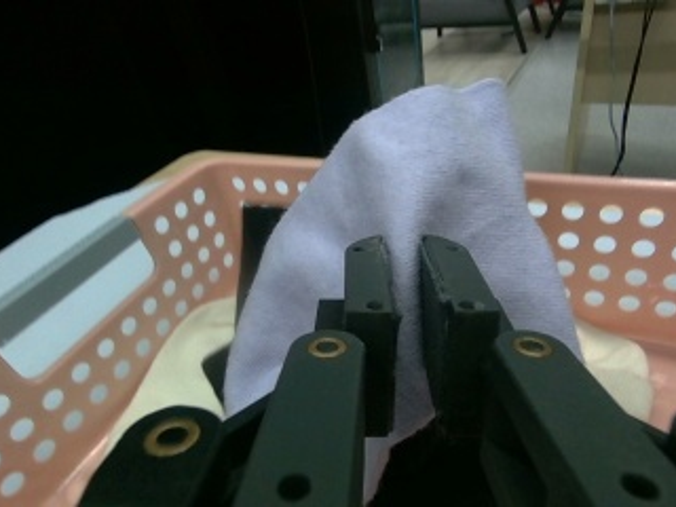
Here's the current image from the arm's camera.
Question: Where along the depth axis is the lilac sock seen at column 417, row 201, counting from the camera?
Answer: Its depth is about 10.9 cm.

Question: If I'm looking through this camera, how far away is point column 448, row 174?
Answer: Roughly 11.5 cm from the viewpoint.

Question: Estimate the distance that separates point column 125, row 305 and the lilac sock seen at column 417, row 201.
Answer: About 17.8 cm, straight-line.

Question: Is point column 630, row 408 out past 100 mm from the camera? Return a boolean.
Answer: true

